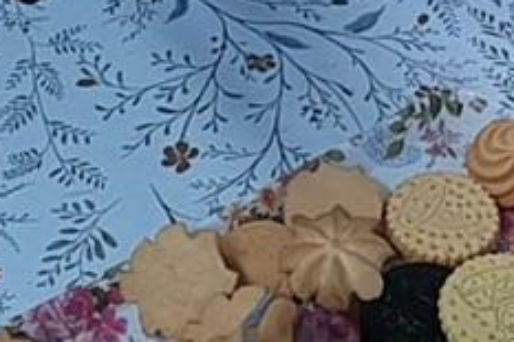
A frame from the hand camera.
1. Keeping the golden cookie at (444, 221) where it is, which way must the flower-shaped cookie at (332, 254) be moved to reach it, right or left? Return JSON.
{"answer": "right"}
2. Is the flower-shaped cookie at (332, 254) narrow enough to fit in the gripper, which opens to 8 cm? Return JSON.
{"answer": true}
